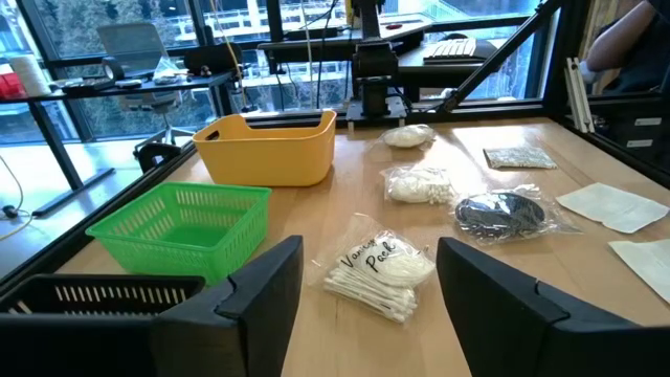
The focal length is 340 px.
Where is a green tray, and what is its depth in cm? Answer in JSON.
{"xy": [190, 229], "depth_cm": 41.7}
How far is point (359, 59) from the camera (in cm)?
65.8
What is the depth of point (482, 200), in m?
0.403
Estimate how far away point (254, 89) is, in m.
2.924
